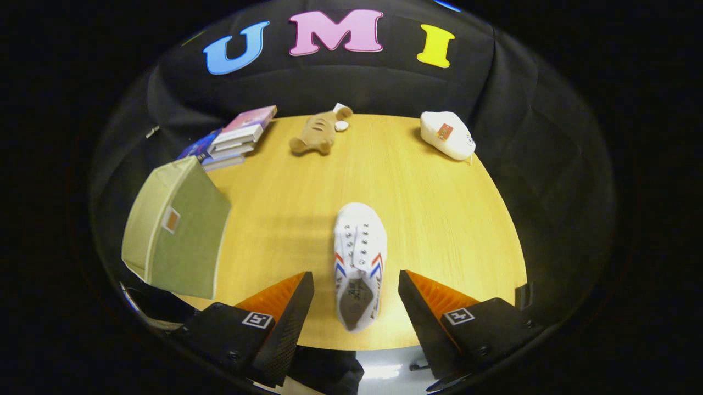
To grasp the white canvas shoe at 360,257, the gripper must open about 67 millimeters.
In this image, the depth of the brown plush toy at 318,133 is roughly 431 millimeters.
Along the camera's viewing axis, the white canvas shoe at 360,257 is 229 millimeters out.
